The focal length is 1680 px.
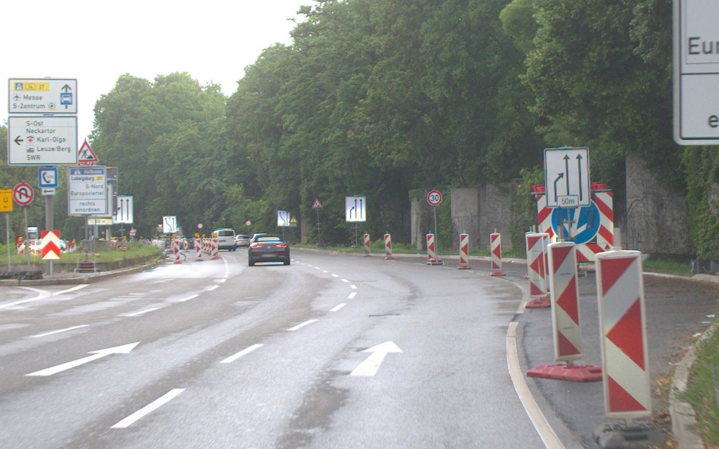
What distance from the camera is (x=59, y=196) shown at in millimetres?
47100

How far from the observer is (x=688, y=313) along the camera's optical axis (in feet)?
80.6

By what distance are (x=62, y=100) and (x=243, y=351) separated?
3281cm

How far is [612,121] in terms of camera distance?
54.9m

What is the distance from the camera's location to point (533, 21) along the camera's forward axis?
221 feet

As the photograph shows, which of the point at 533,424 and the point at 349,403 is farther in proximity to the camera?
the point at 349,403

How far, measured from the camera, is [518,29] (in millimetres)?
79625

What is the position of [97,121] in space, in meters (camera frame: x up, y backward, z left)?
(3.12, -50.84, 7.93)

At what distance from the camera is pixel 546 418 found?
40.9 ft

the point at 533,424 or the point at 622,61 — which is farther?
the point at 622,61

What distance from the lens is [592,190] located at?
45.7 metres

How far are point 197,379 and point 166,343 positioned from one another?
470 centimetres

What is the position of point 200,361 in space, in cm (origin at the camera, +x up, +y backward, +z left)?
(-145, -1786, 169)

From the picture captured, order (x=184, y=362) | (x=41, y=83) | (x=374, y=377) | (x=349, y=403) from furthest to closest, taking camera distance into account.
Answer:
(x=41, y=83) → (x=184, y=362) → (x=374, y=377) → (x=349, y=403)

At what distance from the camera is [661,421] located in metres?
11.0

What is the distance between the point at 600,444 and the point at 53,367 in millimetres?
7768

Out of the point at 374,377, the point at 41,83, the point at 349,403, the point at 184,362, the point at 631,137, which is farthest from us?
the point at 631,137

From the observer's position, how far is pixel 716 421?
34.0 feet

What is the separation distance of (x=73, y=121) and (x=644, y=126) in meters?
18.3

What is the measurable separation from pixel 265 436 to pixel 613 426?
7.79ft

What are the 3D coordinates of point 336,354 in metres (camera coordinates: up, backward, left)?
(-1.43, -18.57, 0.25)

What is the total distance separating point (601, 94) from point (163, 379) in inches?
1589

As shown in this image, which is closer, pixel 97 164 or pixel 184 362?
pixel 184 362
